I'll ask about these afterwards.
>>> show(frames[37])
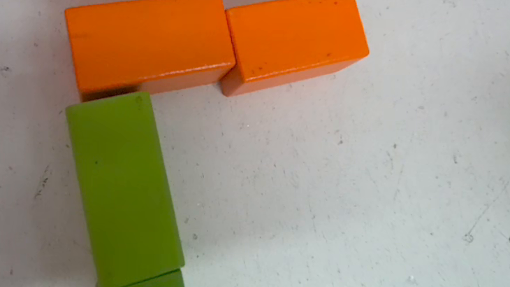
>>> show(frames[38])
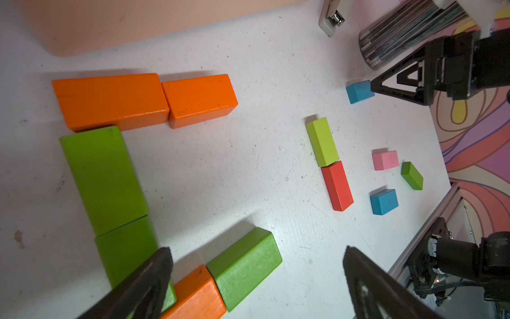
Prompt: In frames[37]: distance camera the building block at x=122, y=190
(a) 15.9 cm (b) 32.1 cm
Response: (a) 15.9 cm

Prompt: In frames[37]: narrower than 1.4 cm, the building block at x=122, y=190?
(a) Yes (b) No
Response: (b) No

